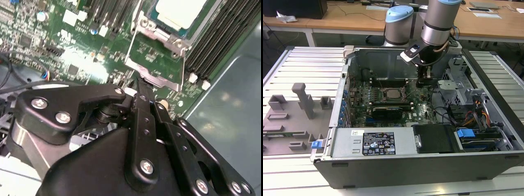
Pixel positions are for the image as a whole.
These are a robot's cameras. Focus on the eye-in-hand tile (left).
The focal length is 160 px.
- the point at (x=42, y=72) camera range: 0.198 m
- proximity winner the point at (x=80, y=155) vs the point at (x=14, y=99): the point at (x=80, y=155)
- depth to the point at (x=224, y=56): 0.195 m
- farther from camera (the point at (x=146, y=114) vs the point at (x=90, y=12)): the point at (x=90, y=12)
